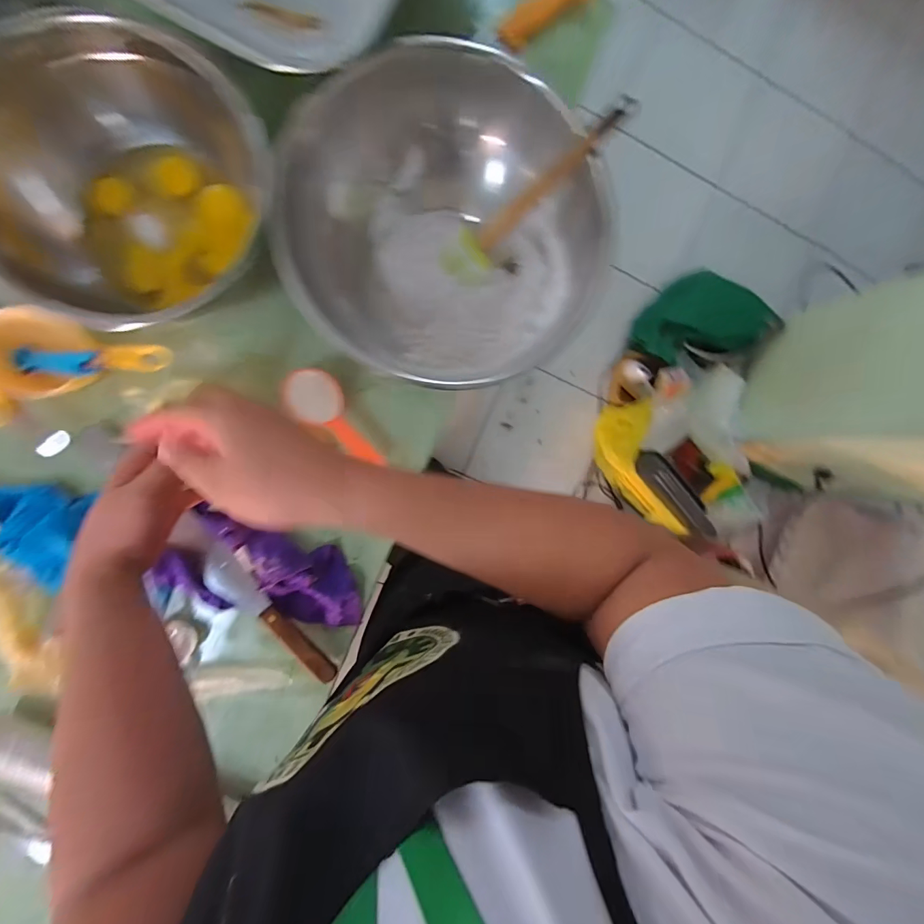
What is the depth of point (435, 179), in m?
0.368
